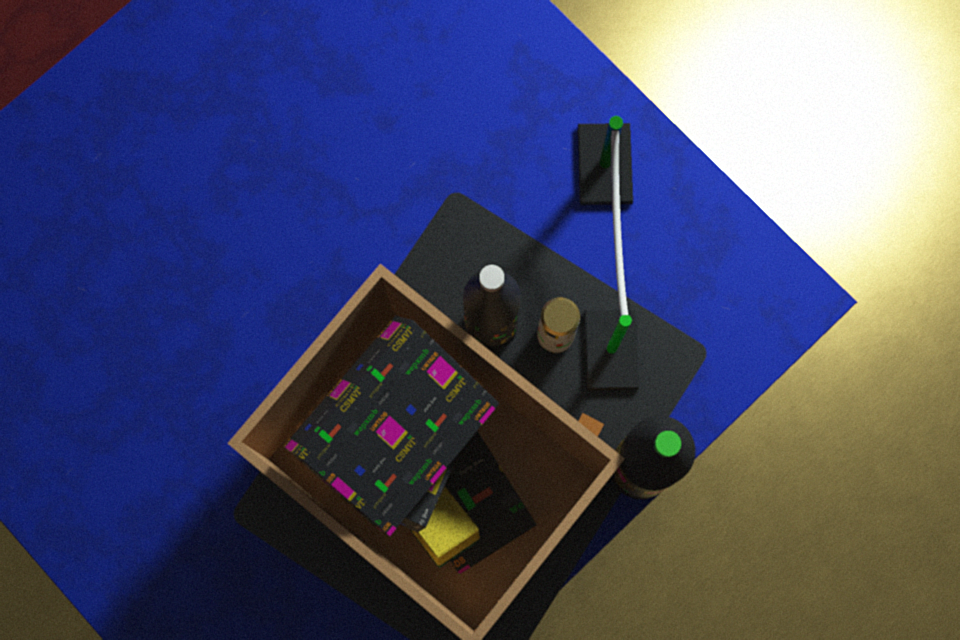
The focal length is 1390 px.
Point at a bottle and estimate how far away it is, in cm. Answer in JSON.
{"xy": [492, 307], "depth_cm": 177.7}
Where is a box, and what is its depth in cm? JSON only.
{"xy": [392, 424], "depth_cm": 171.3}
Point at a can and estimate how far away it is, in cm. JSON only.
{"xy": [558, 324], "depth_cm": 186.3}
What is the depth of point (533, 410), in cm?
185.2
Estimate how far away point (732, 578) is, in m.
2.716
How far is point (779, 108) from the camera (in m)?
2.910
